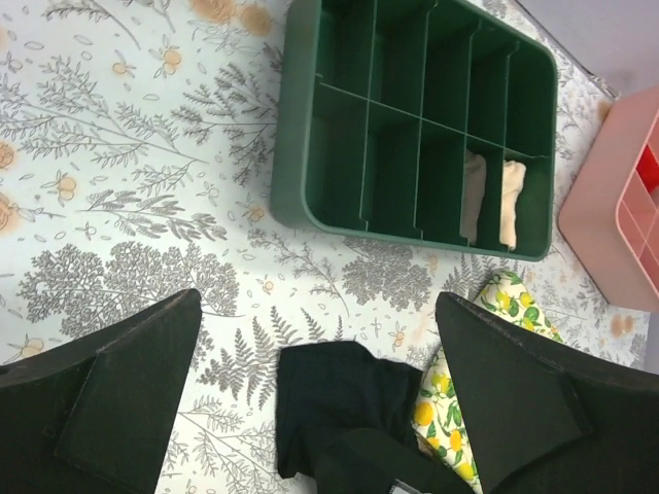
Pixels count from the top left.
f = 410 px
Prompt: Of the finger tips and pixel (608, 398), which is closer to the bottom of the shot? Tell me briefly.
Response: Pixel (608, 398) is nearer the bottom of the shot than the finger tips.

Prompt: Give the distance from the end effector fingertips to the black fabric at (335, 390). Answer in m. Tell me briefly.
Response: The black fabric at (335, 390) sits 0.26m from the gripper's fingertips.

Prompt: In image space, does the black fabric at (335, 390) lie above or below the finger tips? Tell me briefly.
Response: In the photo, the black fabric at (335, 390) is below the finger tips.

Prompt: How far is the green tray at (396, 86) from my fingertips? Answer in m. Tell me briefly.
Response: Distance from the fingertips to the green tray: 0.31m.

